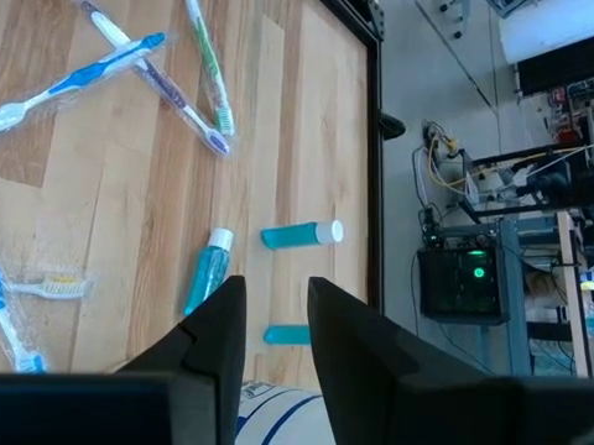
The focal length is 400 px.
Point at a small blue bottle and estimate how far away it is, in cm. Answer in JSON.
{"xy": [308, 234], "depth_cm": 42.1}
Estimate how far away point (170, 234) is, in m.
0.373
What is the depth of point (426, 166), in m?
3.364
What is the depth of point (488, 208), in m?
3.515
